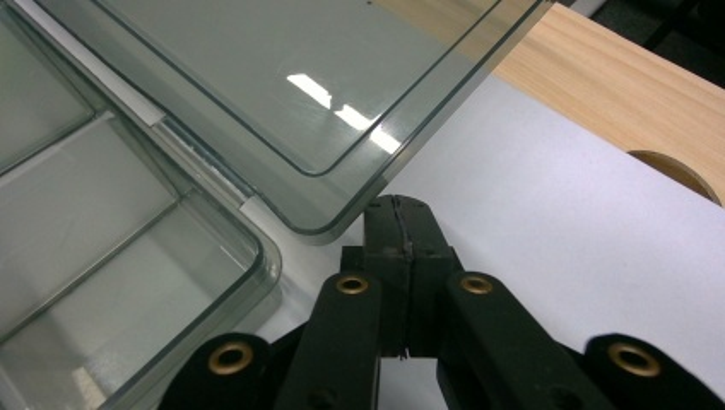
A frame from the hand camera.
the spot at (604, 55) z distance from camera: 19.1 centimetres
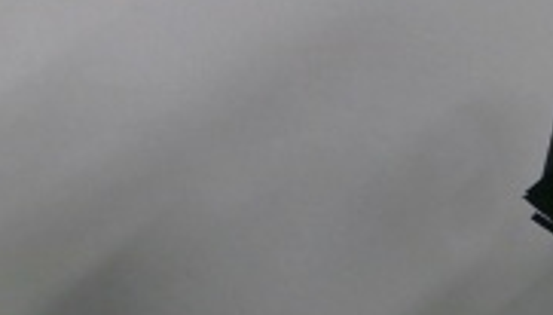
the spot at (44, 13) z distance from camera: 14.2 centimetres
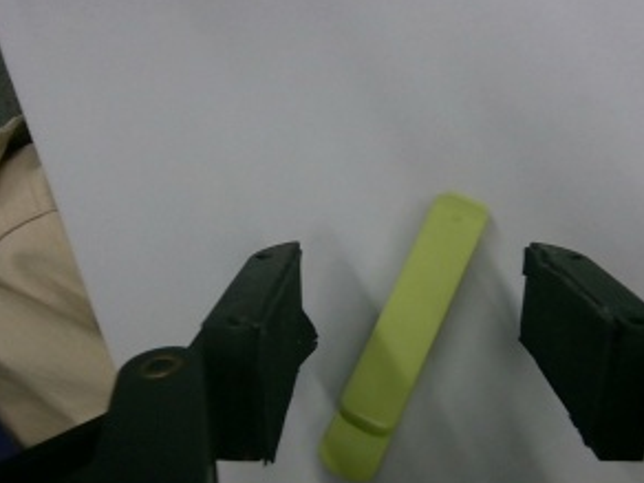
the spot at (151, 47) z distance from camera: 14.9 centimetres
